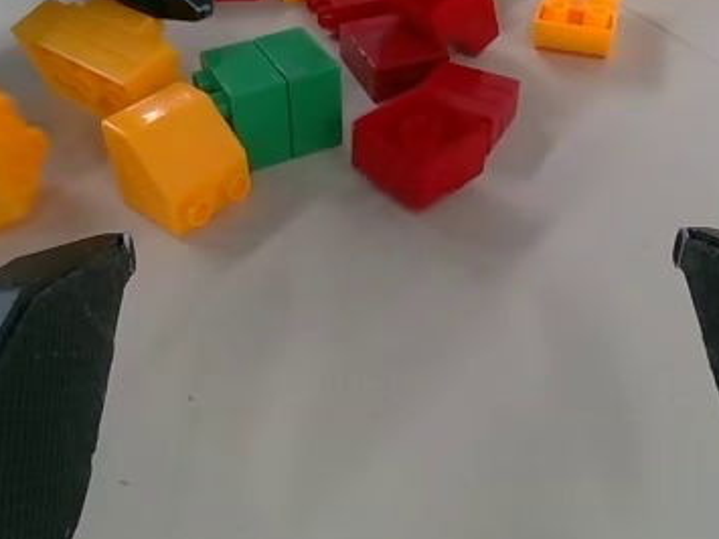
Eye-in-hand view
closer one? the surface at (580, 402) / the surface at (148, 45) surface at (580, 402)
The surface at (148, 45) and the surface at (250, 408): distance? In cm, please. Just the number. 12.8
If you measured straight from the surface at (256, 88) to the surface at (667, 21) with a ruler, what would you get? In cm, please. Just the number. 20.3
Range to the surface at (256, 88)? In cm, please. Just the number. 24.3
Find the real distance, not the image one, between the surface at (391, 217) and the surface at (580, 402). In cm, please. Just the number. 8.7
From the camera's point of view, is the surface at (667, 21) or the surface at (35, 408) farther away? surface at (667, 21)
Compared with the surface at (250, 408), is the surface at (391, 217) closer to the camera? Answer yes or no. no
